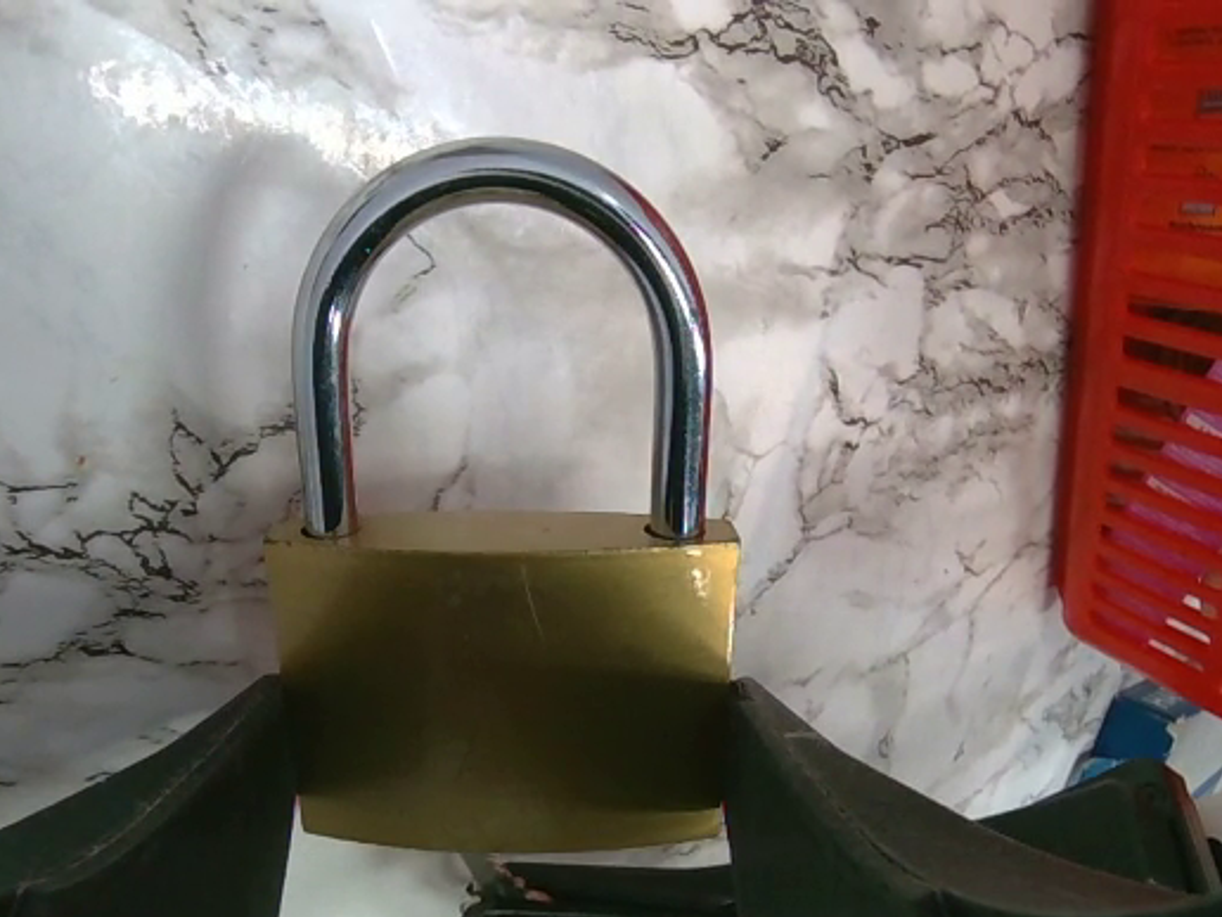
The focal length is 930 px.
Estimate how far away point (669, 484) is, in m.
0.127
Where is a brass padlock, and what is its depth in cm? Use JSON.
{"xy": [507, 681], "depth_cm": 13.1}
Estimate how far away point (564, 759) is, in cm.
13.6
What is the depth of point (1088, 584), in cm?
34.5
